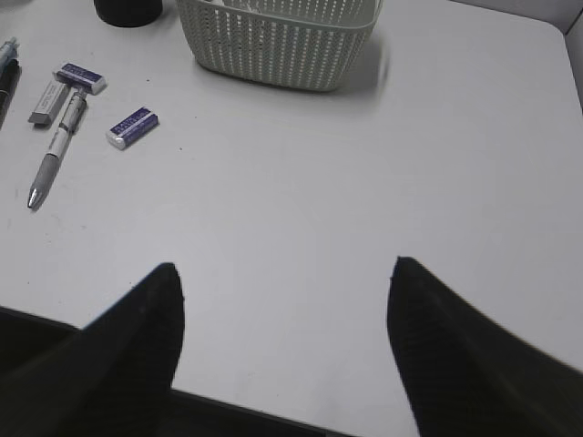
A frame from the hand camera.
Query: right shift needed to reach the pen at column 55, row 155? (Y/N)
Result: N.
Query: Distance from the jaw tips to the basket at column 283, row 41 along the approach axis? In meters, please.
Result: Around 0.362 m.
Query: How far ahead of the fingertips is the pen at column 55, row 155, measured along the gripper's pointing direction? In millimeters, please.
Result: Around 292 mm.
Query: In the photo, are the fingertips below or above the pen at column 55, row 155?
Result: Below.
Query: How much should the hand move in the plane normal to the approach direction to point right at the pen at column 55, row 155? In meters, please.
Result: Left: 0.204 m, down: 0.057 m.
